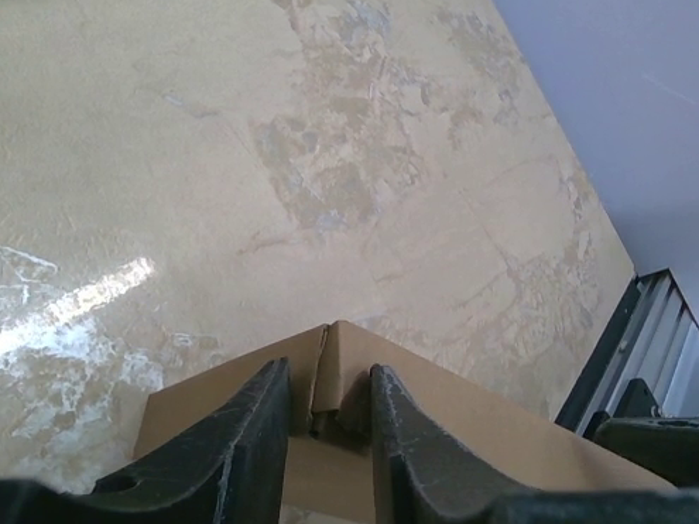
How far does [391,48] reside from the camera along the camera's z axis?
43.9 cm

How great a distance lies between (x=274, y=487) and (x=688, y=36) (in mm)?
609

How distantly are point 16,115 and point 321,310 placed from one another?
6.86 inches

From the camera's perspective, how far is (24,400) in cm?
21.1

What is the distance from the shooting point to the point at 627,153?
2.014 feet

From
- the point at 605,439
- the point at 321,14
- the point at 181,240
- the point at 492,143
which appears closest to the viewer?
the point at 605,439

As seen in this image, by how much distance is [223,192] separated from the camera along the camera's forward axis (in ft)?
0.980

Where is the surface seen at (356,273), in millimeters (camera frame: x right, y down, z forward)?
(4, 7, 341)

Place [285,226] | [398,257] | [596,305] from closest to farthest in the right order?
[285,226], [398,257], [596,305]

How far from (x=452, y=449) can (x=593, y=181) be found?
0.635 m

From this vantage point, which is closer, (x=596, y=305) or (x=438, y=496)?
(x=438, y=496)

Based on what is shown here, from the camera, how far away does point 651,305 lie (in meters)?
0.602

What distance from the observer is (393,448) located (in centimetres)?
8.8

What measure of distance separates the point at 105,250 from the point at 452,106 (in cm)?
32.2

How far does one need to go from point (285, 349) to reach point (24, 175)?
0.515 feet

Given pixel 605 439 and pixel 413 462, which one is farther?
pixel 605 439

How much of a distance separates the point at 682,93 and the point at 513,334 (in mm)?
341

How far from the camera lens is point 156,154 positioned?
0.281 meters

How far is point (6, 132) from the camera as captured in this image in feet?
0.784

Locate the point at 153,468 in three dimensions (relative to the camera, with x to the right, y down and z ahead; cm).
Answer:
(-2.8, 3.0, 7.9)

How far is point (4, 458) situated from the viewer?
0.201 m

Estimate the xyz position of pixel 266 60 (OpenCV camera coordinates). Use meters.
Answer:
(-0.052, -0.126, 0.349)

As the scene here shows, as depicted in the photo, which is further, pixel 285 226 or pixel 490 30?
pixel 490 30
